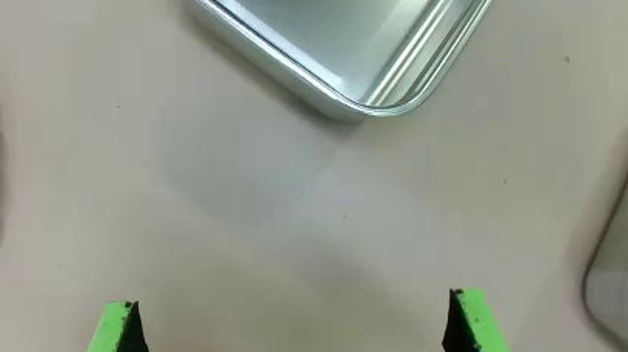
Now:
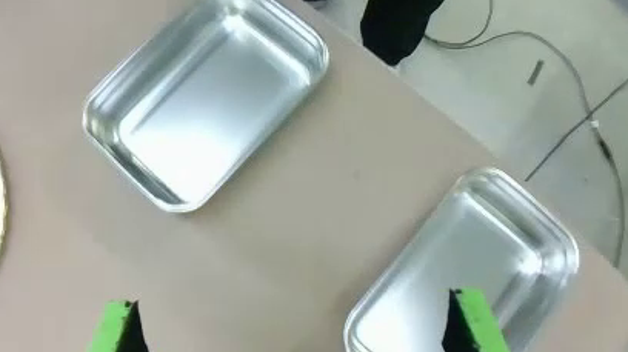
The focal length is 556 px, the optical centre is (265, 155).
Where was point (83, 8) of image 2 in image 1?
out of view
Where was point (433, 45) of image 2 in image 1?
out of view
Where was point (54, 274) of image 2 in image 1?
[103, 264]
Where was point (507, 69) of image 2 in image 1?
out of view
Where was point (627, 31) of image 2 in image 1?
out of view
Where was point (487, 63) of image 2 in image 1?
out of view
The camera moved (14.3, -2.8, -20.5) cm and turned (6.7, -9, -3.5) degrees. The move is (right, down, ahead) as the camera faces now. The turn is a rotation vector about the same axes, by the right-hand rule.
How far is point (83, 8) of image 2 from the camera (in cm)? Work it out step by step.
In image 1: out of view, so can't triangulate
Estimated depth ≈ 50.8 cm
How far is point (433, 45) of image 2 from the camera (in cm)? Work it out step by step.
In image 1: out of view, so can't triangulate
Estimated depth ≈ 144.2 cm
